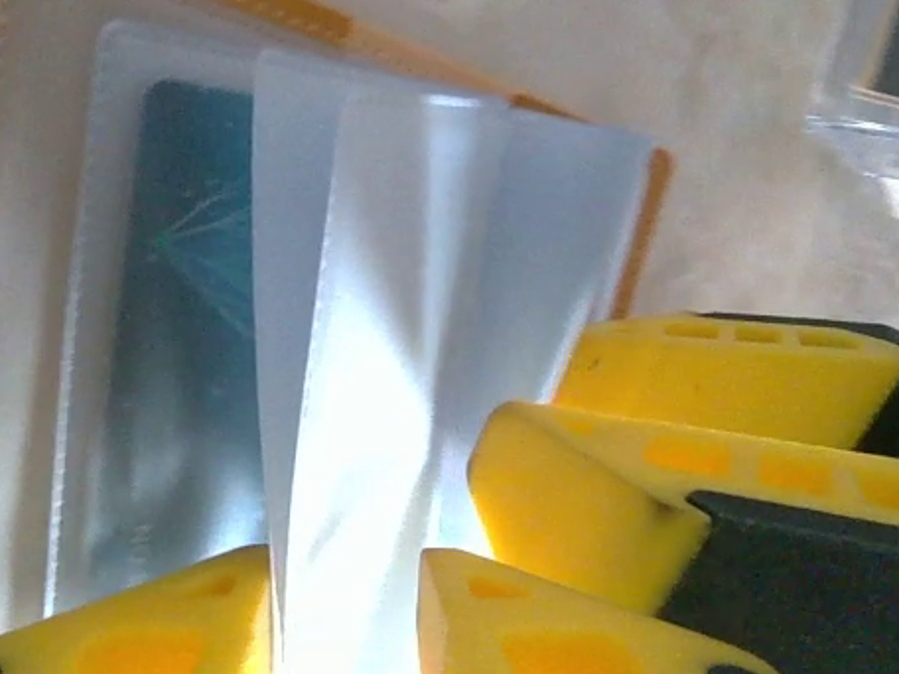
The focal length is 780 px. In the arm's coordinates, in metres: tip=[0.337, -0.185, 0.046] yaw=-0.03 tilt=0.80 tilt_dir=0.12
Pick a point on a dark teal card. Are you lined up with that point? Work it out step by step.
Dark teal card: at (190, 314)
Going straight down, the gripper lands at: (210, 489)
Gap right in the picture: about -0.001 m
Gap up in the picture: about 0.028 m
Picture right, in the arm's axes = (cos(yaw), sin(yaw)) = (cos(-0.03), sin(-0.03)) = (1.000, -0.030)
Picture up, in the arm's axes = (-sin(yaw), cos(yaw)) = (0.030, 1.000)
Move = gap right * picture right + gap up * picture up = -0.001 * (1.000, -0.030) + 0.028 * (0.030, 1.000) = (0.000, 0.028) m
Target = tip + move = (0.337, -0.185) + (0.000, 0.028) = (0.337, -0.157) m
Distance to move = sqrt(0.000^2 + 0.028^2) = 0.028 m
Lined up (within 0.02 m)? 0.028 >= 0.02, so no
